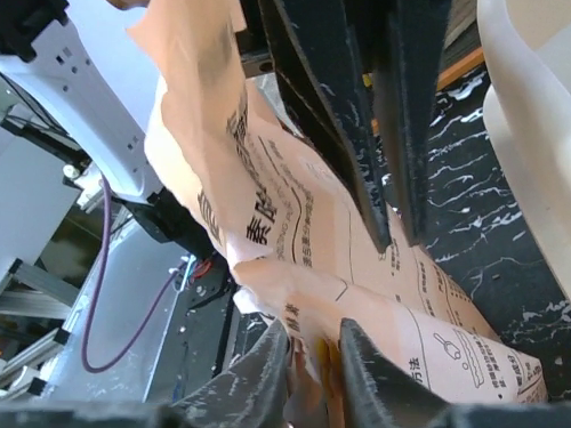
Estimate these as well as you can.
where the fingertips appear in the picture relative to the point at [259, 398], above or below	above
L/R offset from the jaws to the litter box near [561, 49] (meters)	0.163 to the right
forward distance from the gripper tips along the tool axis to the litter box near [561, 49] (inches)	8.8
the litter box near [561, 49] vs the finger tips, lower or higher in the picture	higher
